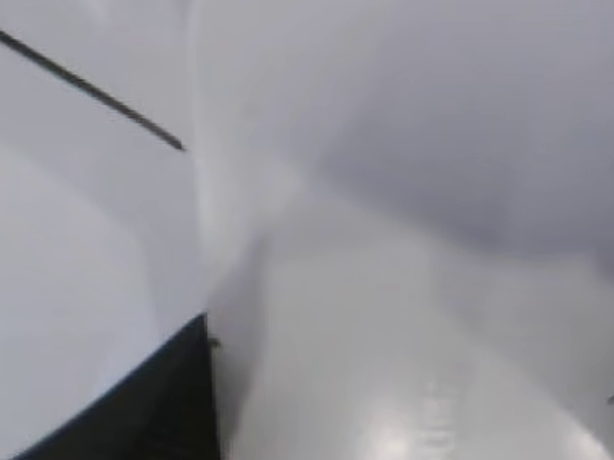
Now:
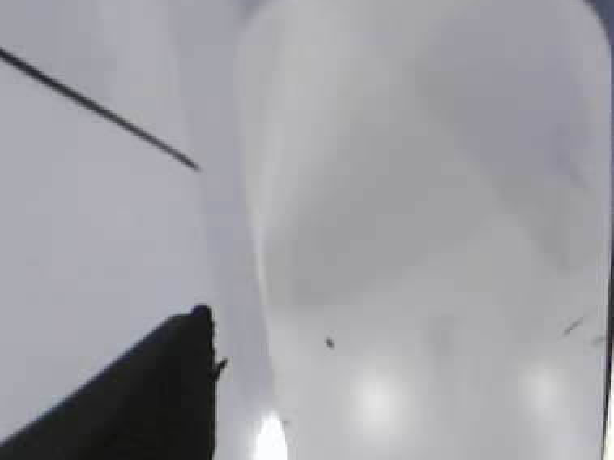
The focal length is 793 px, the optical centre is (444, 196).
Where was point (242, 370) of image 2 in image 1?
hidden
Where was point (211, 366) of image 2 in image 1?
on the gripper
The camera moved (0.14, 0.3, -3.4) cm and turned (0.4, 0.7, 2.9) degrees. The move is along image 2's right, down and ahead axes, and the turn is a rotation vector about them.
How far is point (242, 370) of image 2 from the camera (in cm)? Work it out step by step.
Match in image 1: hidden, so can't triangulate
Estimated depth ≈ 18.3 cm
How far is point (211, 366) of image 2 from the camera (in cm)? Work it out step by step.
Match in image 1: it moves with the camera, so can't triangulate
Estimated depth ≈ 11.7 cm
